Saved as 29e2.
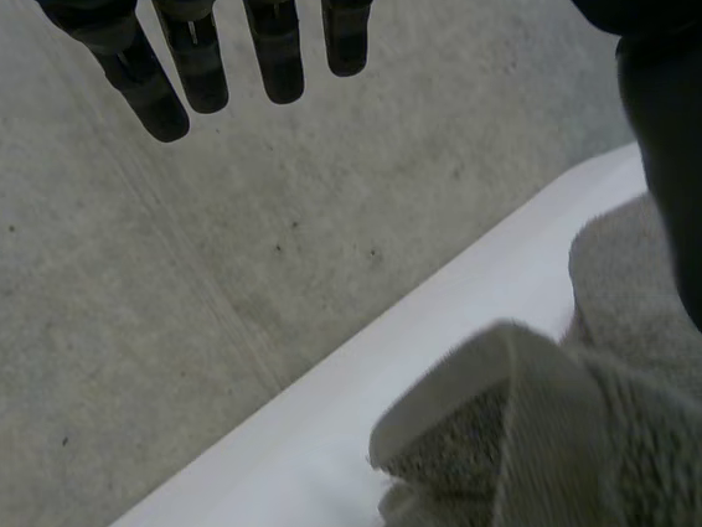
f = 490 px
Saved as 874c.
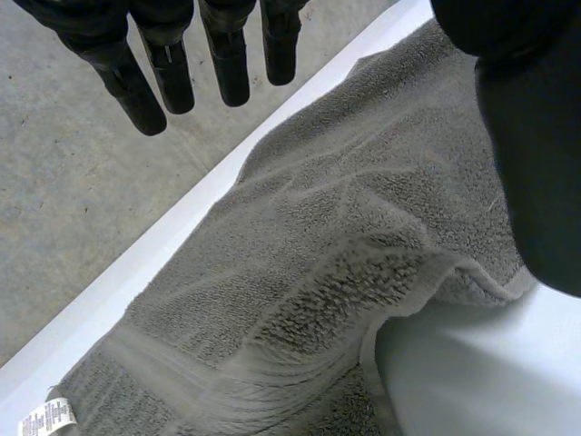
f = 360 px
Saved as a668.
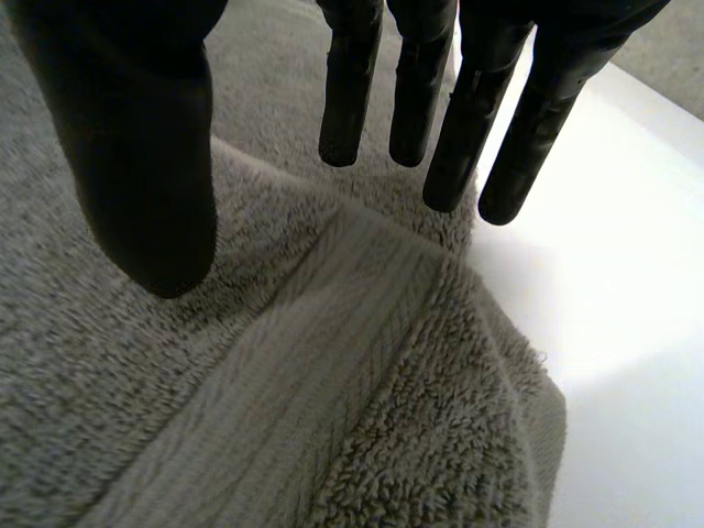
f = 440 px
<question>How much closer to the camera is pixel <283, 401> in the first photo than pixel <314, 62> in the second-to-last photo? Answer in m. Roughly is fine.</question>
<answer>0.25 m.</answer>
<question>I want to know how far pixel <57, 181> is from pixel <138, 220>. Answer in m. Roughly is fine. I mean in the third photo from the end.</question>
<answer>0.09 m.</answer>
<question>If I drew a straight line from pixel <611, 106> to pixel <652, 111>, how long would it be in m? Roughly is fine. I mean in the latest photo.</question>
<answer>0.05 m.</answer>
